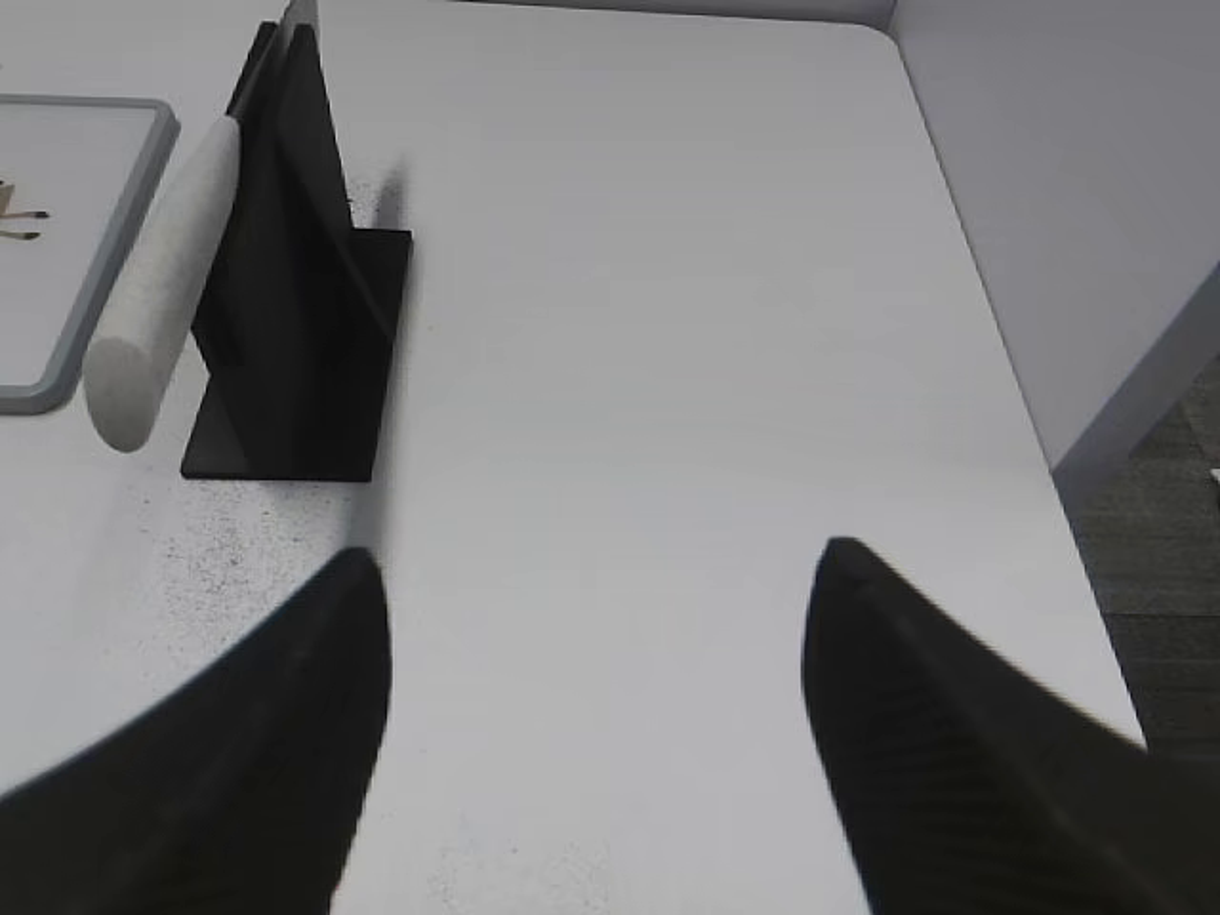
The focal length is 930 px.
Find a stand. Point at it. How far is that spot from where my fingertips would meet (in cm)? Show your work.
Where the fingertips would meet: pixel (605, 618), depth ≈ 12.1 cm
Stand: pixel (286, 344), depth ≈ 37.5 cm
Forward = object depth - fingertip depth = 37.5 - 12.1 = 25.4 cm
Right of the fingertips ≈ -12.9 cm
Down from the fingertips ≈ -5.7 cm
Distance = sqrt(forward^2 + right^2 + down^2) = sqrt(25.4^2 + (-12.9)^2 + (-5.7)^2) = 29.1 cm
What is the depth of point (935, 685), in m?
0.084
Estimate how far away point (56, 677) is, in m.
0.342
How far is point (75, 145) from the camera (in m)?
0.514
